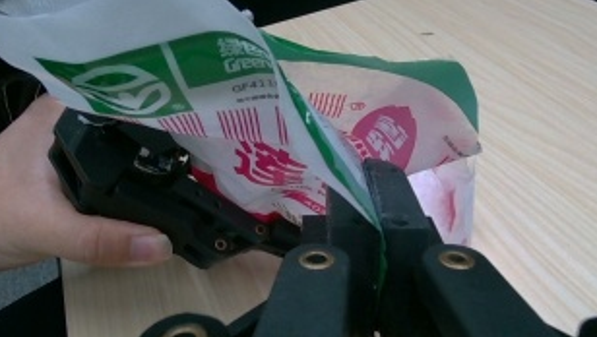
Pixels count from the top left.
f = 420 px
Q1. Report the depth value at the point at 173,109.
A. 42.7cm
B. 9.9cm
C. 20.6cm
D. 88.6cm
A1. B. 9.9cm

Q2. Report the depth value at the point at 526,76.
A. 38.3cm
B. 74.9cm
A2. A. 38.3cm

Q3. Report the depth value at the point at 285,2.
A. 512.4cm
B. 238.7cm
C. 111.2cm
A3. C. 111.2cm

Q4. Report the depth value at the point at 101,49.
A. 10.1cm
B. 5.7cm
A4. A. 10.1cm

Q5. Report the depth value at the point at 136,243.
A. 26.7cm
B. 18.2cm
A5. B. 18.2cm

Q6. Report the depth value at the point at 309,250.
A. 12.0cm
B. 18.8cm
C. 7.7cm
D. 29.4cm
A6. C. 7.7cm

